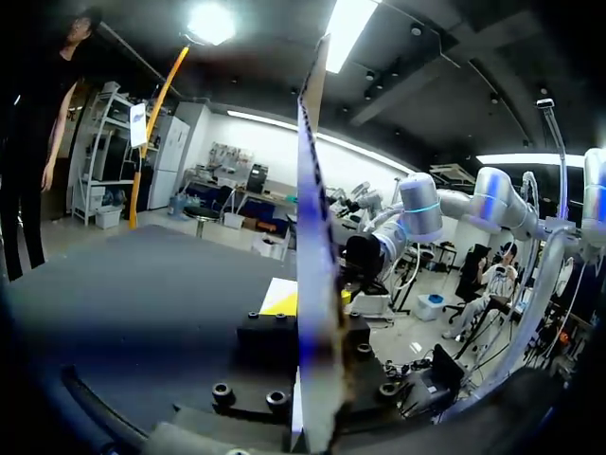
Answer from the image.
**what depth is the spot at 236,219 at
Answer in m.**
It's roughly 3.98 metres from the lens.

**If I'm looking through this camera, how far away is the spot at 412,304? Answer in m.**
Approximately 2.35 metres.

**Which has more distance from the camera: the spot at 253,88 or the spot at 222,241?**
That's the spot at 253,88.

